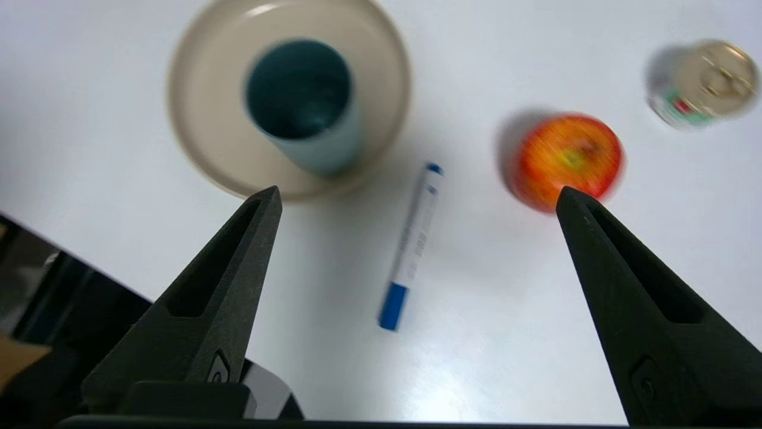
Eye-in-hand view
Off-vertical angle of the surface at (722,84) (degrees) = 88
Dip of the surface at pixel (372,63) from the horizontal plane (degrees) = 15
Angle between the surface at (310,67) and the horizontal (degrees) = 87
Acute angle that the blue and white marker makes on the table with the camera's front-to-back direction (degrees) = 16
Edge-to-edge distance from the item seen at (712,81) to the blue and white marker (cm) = 20.8
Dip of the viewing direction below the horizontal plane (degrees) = 81
